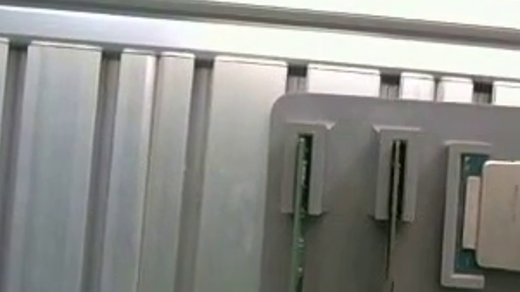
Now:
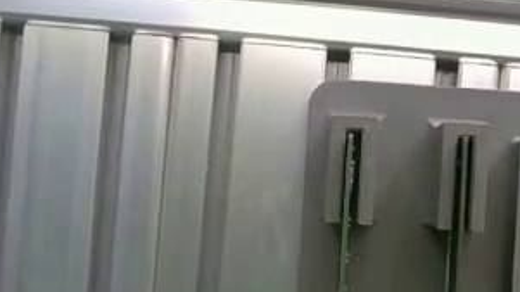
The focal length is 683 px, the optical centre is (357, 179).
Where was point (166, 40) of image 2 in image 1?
[150, 58]
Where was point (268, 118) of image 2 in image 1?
[237, 125]
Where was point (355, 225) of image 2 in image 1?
[306, 215]
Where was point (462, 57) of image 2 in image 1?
[403, 73]
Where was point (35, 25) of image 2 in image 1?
[38, 45]
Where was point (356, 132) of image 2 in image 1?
[307, 136]
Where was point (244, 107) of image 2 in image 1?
[216, 116]
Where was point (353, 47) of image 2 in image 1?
[310, 64]
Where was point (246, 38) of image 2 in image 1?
[218, 57]
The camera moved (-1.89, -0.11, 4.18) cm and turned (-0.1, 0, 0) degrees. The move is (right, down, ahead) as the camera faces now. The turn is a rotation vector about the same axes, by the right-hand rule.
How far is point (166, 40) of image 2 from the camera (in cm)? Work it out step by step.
Match in image 1: (150, 58)
Lens distortion: small
Without the rotation = (150, 58) rotated by (0.1, 0, 0) degrees = (150, 57)
Disparity in y = 57 - 40 = 17 px
Pixels from centre = 57 - 179 = -122 px
Depth = (focal length * move down - pixels from centre * move ahead) / disparity = (683 * (-0.11) - (-122) * 4.18) / 17 = (-75.13 - (-509.96)) / 17 = 434.83 / 17 = 25.6 cm
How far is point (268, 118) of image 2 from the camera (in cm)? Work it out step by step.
Match in image 1: (237, 125)
Lens distortion: small
Without the rotation = (237, 125) rotated by (0.1, 0, 0) degrees = (237, 124)
Disparity in x = 237 - 268 = -31 px
Pixels from centre = 237 - 357 = -120 px
Depth = (focal length * move right - pixels from centre * move ahead) / disparity = (683 * (-1.89) - (-120) * 4.18) / (-31) = (-1290.87 - (-501.6)) / (-31) = -789.27 / (-31) = 25.5 cm
